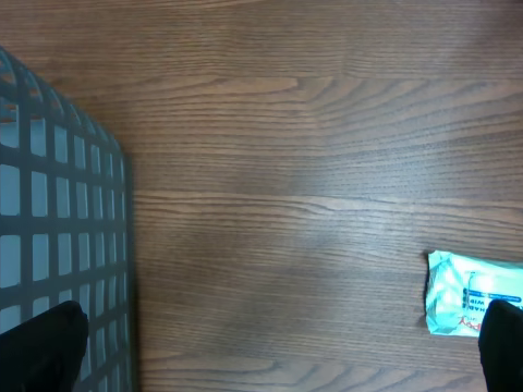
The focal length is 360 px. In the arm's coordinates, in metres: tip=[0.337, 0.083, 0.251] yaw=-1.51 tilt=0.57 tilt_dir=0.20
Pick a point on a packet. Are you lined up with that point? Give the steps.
Packet: pixel (471, 281)
Spot straight below the gripper: (294, 259)
Offset right in the picture ≈ 0.157 m
Offset up in the picture ≈ -0.016 m
Picture right, in the arm's axes = (cos(yaw), sin(yaw)) = (cos(-1.51), sin(-1.51)) = (0.061, -0.998)
Picture up, in the arm's axes = (-sin(yaw), cos(yaw)) = (0.998, 0.061)
Move = offset right × picture right + offset up × picture up = 0.157 × (0.061, -0.998) + (-0.016) × (0.998, 0.061) = (-0.006, -0.158) m
Target = tip + move = (0.337, 0.083) + (-0.006, -0.158) = (0.331, -0.075) m
Length of the move = √((-0.006)² + (-0.158)²) = 0.158 m
Lined up (within 0.02 m)? 0.158 ≥ 0.02, so no
